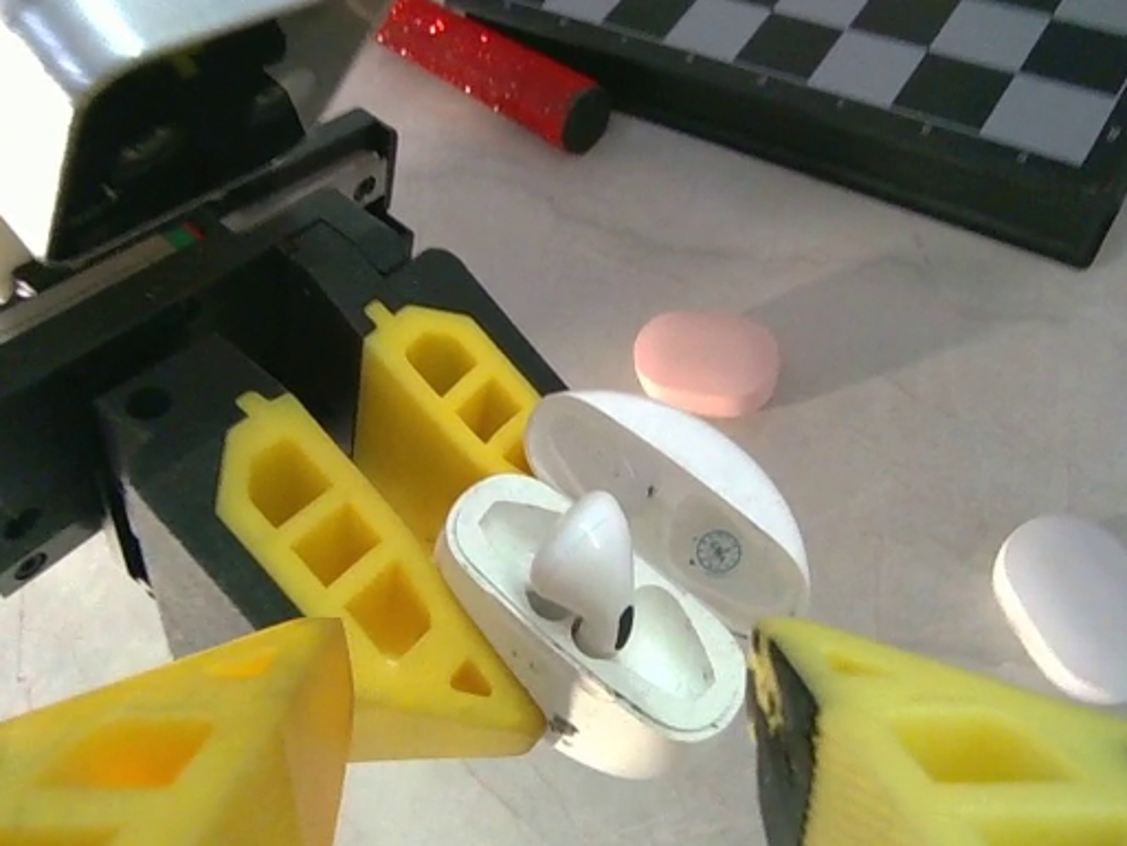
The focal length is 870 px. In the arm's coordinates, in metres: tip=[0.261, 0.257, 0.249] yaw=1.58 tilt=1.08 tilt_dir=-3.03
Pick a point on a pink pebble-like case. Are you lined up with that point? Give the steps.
Pink pebble-like case: at (706, 361)
Where the gripper would land, going straight down: (583, 714)
Gap right in the image ≈ 0.029 m
Gap up in the image ≈ 0.171 m
Image right, in the arm's axes = (cos(yaw), sin(yaw)) = (cos(1.58), sin(1.58)) = (-0.009, 1.000)
Image up, in the arm's axes = (-sin(yaw), cos(yaw)) = (-1.000, -0.009)
Move = gap right × image right + gap up × image up = 0.029 × (-0.009, 1.000) + 0.171 × (-1.000, -0.009) = (-0.171, 0.027) m
Goal = tip + move = (0.261, 0.257) + (-0.171, 0.027) = (0.090, 0.284) m
Length of the move = √((-0.171)² + 0.027²) = 0.173 m
Lined up (within 0.02 m)? 0.173 ≥ 0.02, so no
